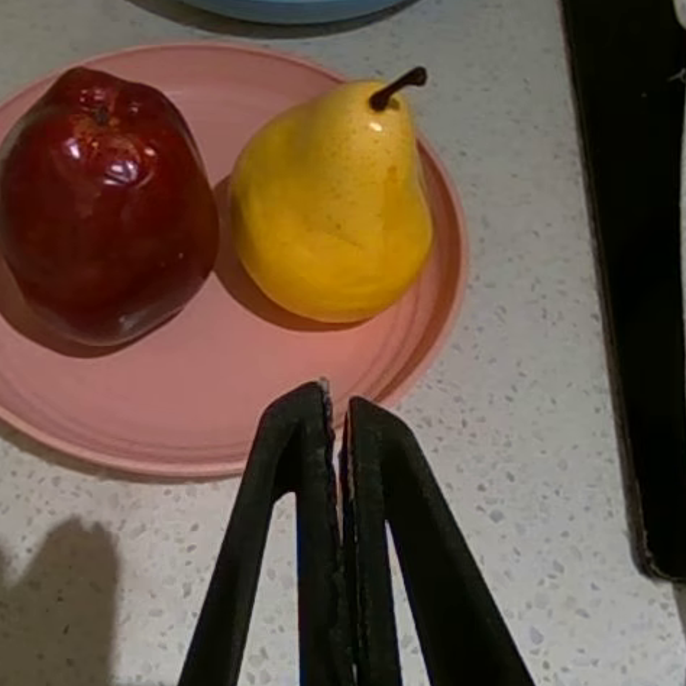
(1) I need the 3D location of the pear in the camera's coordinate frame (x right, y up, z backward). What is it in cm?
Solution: [3.1, 8.2, -29.2]
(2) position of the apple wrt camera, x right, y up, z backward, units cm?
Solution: [-3.8, 7.6, -27.4]
